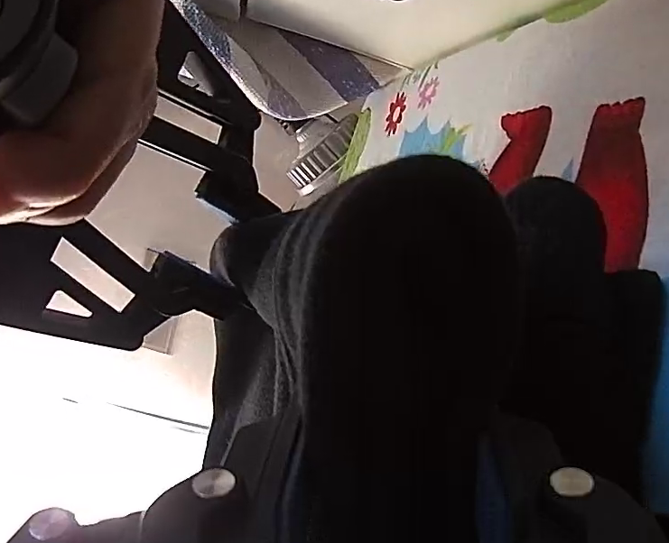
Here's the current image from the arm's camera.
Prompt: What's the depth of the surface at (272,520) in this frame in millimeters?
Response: 76 mm

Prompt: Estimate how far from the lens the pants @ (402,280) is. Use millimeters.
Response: 92 mm

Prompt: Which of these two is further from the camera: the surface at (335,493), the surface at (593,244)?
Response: the surface at (593,244)

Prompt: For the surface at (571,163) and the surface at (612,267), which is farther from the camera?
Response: the surface at (571,163)

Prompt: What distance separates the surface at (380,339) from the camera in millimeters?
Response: 92 mm

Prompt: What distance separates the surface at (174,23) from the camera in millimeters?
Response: 180 mm

